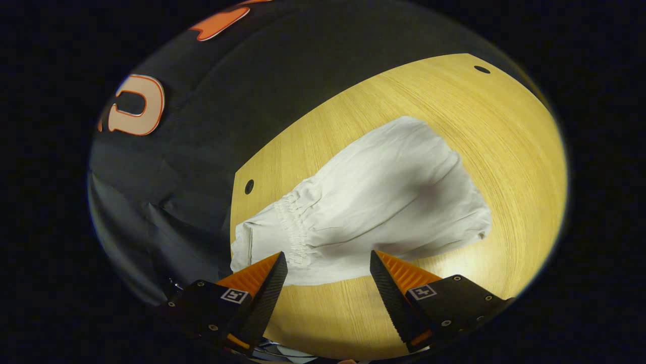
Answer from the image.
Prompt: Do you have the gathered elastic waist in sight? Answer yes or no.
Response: Yes.

